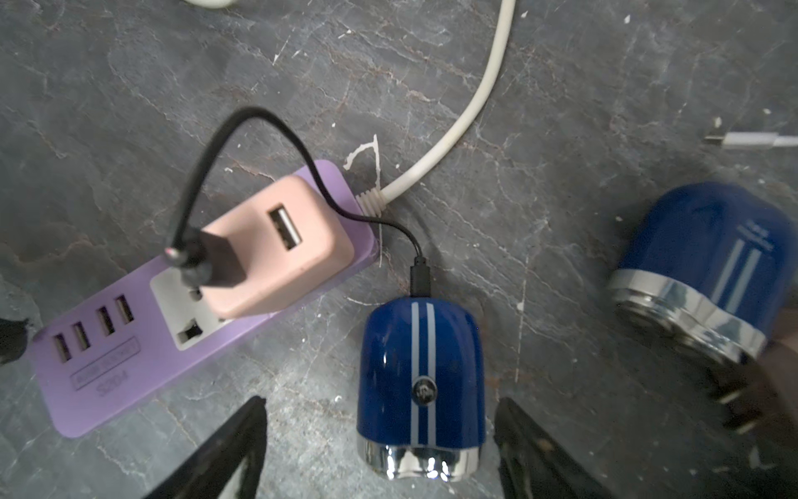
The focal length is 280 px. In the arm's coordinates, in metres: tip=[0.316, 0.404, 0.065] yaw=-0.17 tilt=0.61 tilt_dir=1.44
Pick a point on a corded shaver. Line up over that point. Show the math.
Corded shaver: pixel (421, 380)
Going straight down, the gripper lands at: (387, 390)
Gap right in the image ≈ 0.013 m
Gap up in the image ≈ 0.004 m
Image right, in the arm's axes = (cos(yaw), sin(yaw)) = (cos(-0.17), sin(-0.17)) = (0.986, -0.169)
Image up, in the arm's axes = (-sin(yaw), cos(yaw)) = (0.169, 0.986)
Move = gap right × image right + gap up × image up = 0.013 × (0.986, -0.169) + 0.004 × (0.169, 0.986) = (0.013, 0.002) m
Goal = tip + move = (0.316, 0.404) + (0.013, 0.002) = (0.329, 0.406) m
Length of the move = √(0.013² + 0.002²) = 0.013 m
Lined up before the move (within 0.02 m)? 0.013 < 0.02, so yes
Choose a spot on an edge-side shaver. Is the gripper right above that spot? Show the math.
Edge-side shaver: pixel (699, 276)
Going straight down, the gripper lands at: (387, 390)
Gap right in the image ≈ 0.126 m
Gap up in the image ≈ 0.044 m
Image right, in the arm's axes = (cos(yaw), sin(yaw)) = (cos(-0.17), sin(-0.17)) = (0.986, -0.169)
Image up, in the arm's axes = (-sin(yaw), cos(yaw)) = (0.169, 0.986)
Move = gap right × image right + gap up × image up = 0.126 × (0.986, -0.169) + 0.044 × (0.169, 0.986) = (0.132, 0.022) m
Goal = tip + move = (0.316, 0.404) + (0.132, 0.022) = (0.448, 0.426) m
Length of the move = √(0.132² + 0.022²) = 0.134 m
Lined up (within 0.02 m)? 0.134 ≥ 0.02, so no
